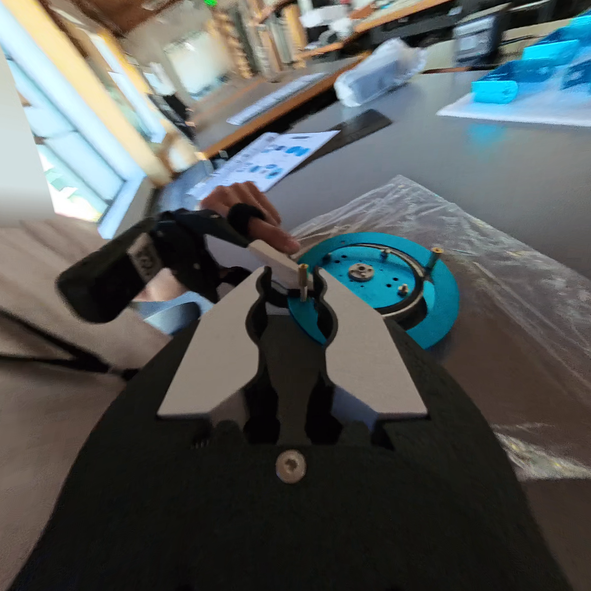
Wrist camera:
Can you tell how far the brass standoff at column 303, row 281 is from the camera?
0.177 metres
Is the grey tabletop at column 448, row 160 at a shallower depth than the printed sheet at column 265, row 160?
Yes
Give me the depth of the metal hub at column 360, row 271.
0.197 metres
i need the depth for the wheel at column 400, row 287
0.178 metres
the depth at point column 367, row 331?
0.089 metres
